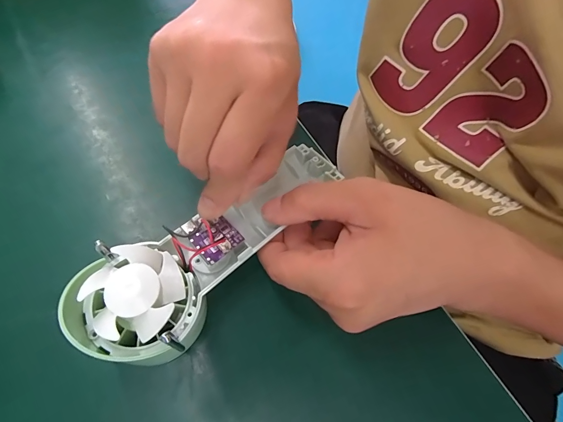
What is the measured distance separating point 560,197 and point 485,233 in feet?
0.26

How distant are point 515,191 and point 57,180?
0.31 metres

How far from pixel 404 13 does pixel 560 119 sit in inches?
4.21

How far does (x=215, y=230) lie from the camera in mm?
193

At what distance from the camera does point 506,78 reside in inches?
8.26

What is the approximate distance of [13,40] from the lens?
297 millimetres

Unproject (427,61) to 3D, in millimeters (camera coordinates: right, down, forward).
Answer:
(97, -100, 226)

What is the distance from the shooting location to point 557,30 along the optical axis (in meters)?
0.17

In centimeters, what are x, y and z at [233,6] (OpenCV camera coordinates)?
(-2.5, -10.4, 16.6)

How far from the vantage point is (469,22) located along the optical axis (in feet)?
0.68

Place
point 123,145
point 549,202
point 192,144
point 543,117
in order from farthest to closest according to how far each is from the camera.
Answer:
1. point 123,145
2. point 549,202
3. point 543,117
4. point 192,144

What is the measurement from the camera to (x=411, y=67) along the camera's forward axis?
0.23 m

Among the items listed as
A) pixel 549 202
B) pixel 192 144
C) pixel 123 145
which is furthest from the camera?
pixel 123 145

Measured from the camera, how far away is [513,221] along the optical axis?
0.23 metres

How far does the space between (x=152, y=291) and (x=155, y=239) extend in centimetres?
7.2

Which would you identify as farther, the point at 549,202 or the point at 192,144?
the point at 549,202

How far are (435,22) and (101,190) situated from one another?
0.25 metres

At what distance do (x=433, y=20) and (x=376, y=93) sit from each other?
5.5 cm

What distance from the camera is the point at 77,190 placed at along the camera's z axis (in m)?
0.23

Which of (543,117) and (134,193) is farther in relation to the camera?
(134,193)

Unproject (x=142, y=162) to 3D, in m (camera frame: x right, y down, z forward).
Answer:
(-0.105, -0.036, 0.240)

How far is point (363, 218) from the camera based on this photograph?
0.17 metres

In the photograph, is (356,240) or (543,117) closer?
(356,240)
